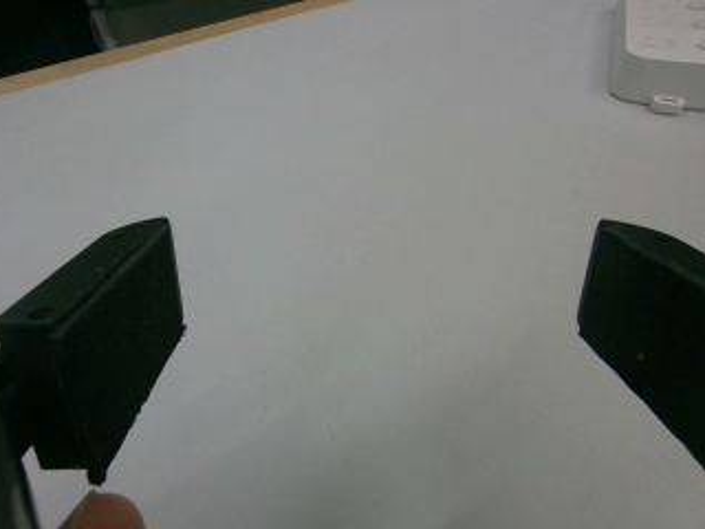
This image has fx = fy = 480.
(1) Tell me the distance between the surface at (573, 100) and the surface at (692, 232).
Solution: ~148 mm
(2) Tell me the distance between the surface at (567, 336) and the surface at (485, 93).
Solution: ~228 mm
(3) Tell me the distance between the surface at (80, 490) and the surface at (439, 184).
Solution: ~224 mm
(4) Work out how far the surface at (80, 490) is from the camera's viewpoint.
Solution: ~161 mm
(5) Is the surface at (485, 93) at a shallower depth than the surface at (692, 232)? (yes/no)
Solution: no
